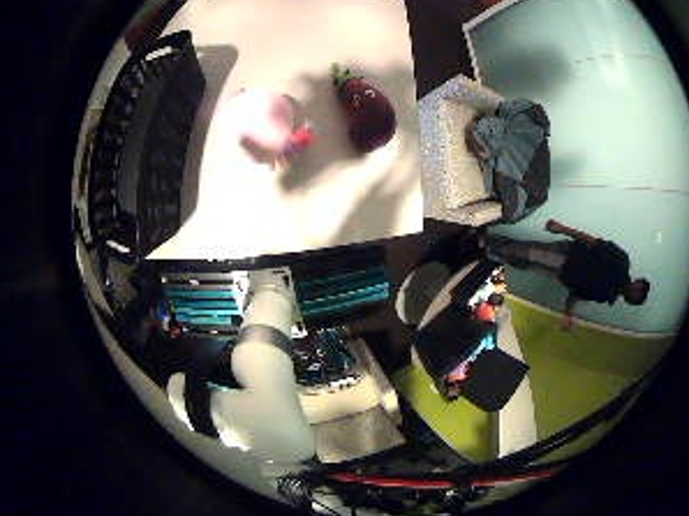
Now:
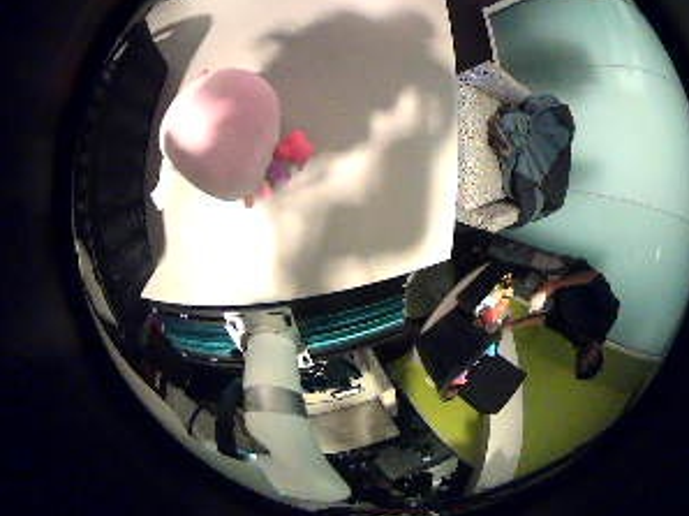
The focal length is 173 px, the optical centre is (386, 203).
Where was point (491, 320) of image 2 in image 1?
[486, 313]
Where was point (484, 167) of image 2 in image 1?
[464, 170]
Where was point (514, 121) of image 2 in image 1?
[489, 126]
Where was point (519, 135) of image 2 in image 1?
[495, 138]
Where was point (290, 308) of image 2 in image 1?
[290, 269]
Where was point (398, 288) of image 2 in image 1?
[383, 259]
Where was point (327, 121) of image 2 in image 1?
[322, 125]
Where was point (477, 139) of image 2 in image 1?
[455, 146]
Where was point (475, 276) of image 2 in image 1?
[466, 273]
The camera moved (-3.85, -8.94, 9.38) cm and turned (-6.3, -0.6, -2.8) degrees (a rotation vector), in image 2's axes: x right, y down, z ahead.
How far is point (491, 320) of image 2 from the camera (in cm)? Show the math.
Match in image 1: (486, 313)
Lens distortion: too large to triangulate
Depth by eye ≈ 77.5 cm
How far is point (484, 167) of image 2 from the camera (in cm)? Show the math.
Match in image 1: (464, 170)
Lens distortion: too large to triangulate
Depth by eye ≈ 84.4 cm
